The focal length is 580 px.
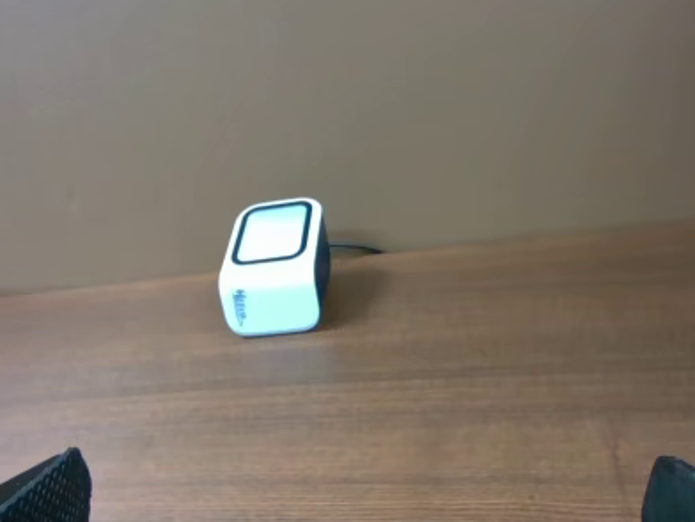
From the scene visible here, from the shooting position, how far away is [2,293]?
2.498 feet

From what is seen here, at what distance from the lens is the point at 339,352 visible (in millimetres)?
480

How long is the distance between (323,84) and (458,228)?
0.203m

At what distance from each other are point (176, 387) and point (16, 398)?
15.8cm

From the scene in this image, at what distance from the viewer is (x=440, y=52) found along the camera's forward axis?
0.539 meters

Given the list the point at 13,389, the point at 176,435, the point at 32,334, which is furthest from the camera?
the point at 32,334

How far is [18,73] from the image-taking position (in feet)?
2.032

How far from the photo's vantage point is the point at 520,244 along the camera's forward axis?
59.5 centimetres

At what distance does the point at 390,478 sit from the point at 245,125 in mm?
399

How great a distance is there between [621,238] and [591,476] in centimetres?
31.8

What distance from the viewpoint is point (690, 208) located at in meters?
0.564

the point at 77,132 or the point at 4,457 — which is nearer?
the point at 4,457

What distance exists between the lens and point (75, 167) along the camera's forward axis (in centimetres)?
66.0

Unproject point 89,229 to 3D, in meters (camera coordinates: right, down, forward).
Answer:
(-0.306, -0.037, 0.694)

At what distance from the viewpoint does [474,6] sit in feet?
1.693

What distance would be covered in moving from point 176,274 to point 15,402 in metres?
0.237

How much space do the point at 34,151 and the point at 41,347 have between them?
0.732 feet

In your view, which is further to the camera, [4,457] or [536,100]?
[536,100]

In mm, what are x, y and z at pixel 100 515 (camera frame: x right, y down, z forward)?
(-155, 160, 362)

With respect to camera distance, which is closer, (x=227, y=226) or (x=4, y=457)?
(x=4, y=457)

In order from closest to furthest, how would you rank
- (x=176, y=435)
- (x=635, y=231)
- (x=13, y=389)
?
(x=176, y=435), (x=13, y=389), (x=635, y=231)

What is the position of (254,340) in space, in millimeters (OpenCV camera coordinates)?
(-84, 72, 524)

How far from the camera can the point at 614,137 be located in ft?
1.791
